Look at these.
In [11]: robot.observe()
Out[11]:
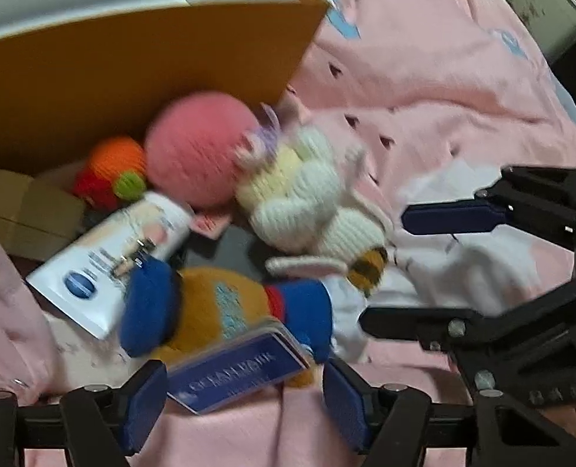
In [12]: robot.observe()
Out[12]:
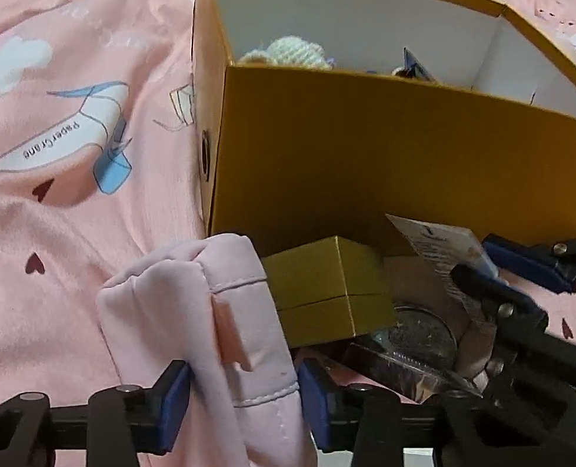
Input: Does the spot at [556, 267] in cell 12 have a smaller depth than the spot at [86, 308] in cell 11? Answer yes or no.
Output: yes
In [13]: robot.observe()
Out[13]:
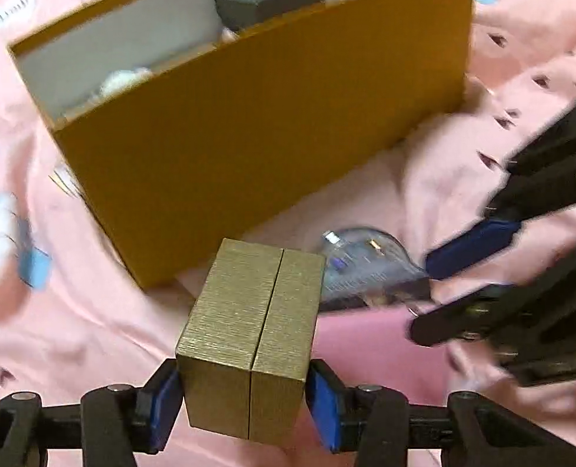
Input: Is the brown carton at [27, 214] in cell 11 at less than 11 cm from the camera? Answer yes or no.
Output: no
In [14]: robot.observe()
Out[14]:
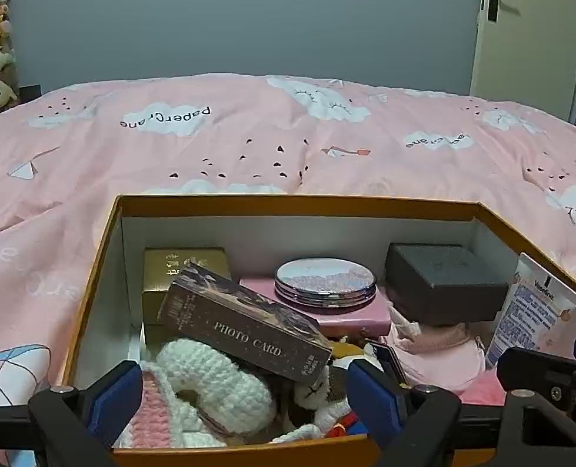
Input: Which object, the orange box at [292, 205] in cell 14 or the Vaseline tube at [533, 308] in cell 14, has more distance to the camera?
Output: the orange box
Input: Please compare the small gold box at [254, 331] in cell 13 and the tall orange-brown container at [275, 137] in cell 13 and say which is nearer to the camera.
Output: the small gold box
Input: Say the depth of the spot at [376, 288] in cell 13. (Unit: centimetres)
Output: 23.7 cm
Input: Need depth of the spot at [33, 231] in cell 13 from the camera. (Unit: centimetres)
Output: 30.1 cm
